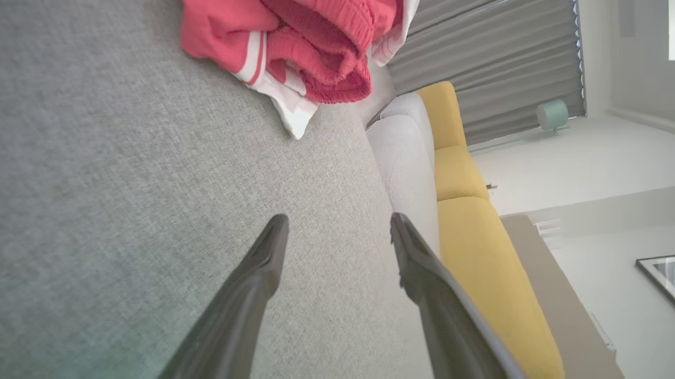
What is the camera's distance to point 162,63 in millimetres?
115

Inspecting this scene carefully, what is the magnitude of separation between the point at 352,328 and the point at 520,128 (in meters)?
3.911

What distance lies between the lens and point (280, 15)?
15.3 centimetres

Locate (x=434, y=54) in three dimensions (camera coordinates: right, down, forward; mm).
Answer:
(1189, -1805, 3107)

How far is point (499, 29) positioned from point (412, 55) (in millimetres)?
973

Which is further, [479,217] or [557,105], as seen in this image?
[557,105]

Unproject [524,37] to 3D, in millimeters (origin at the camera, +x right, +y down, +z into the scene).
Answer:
(2105, -1854, 2783)

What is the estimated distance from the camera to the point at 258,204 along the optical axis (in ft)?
0.491

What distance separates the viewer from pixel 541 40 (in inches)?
108.47

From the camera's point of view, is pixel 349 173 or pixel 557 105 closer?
pixel 349 173

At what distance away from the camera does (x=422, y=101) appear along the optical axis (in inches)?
94.86

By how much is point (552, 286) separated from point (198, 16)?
1633 millimetres

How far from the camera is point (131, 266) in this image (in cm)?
9.3

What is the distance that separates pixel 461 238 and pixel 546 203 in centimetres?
99.8

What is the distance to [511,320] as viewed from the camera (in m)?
0.811

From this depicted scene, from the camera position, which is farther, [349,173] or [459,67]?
[459,67]

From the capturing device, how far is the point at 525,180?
213.9 cm
